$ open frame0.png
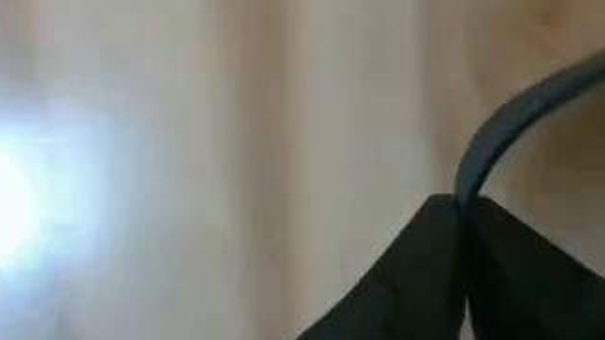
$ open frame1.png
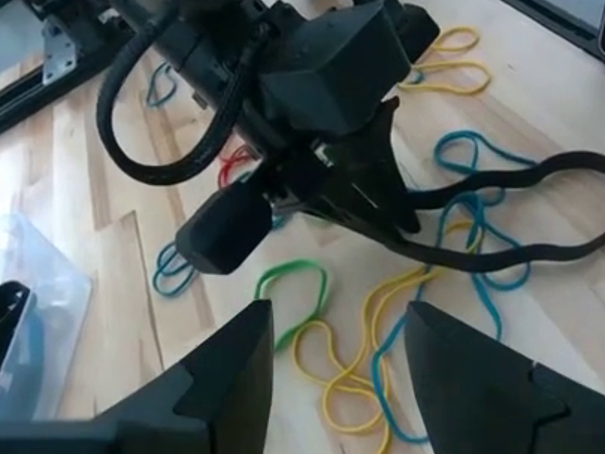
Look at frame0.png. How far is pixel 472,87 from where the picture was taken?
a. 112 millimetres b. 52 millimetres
a.
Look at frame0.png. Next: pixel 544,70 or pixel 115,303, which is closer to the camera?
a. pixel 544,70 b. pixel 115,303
a.
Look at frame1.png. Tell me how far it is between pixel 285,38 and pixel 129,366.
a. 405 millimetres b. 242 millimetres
b.
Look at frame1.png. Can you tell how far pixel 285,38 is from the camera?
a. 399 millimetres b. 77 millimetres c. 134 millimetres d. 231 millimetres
d.
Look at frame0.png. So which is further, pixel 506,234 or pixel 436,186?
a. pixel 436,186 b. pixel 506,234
a.
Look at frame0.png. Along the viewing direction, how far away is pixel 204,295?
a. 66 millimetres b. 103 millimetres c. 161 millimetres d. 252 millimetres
c.
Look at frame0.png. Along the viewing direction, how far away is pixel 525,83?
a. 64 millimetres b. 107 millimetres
b.
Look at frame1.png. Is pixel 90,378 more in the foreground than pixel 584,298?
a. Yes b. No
b.
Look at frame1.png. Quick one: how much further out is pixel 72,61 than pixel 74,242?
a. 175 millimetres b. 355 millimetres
a.
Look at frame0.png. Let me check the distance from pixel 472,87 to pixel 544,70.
14 millimetres
